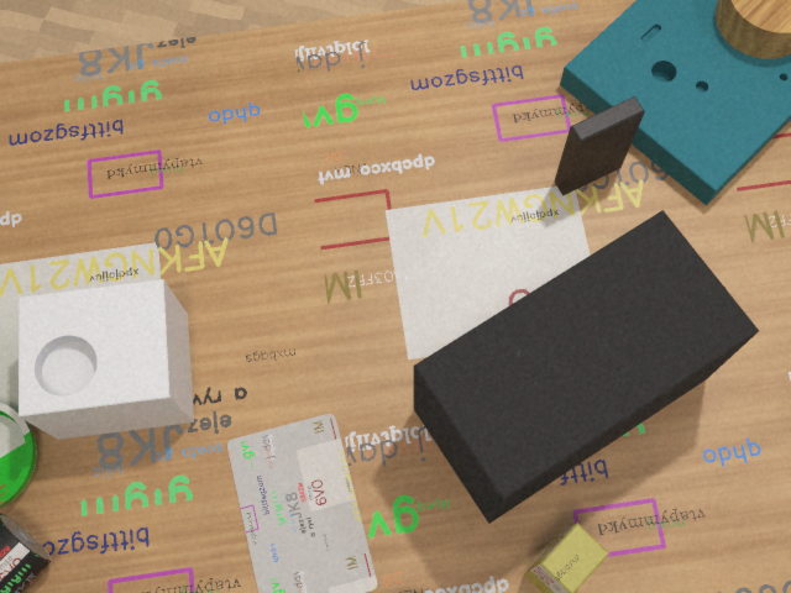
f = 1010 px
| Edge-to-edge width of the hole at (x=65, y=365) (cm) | 2.8 centimetres |
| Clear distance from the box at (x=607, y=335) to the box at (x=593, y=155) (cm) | 5.3 centimetres |
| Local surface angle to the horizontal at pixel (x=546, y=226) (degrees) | 0° |
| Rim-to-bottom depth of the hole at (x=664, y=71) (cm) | 1.1 centimetres |
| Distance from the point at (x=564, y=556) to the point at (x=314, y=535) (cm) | 12.6 centimetres |
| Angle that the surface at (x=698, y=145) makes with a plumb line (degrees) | 90° |
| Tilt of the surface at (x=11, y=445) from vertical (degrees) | 90° |
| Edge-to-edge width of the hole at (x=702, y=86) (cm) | 0.7 centimetres |
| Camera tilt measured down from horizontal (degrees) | 71° |
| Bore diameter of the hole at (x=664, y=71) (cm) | 1.3 centimetres |
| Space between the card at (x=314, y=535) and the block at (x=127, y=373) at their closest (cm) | 2.0 centimetres |
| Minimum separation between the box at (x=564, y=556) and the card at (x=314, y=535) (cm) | 6.8 centimetres |
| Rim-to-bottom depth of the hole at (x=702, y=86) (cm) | 0.5 centimetres |
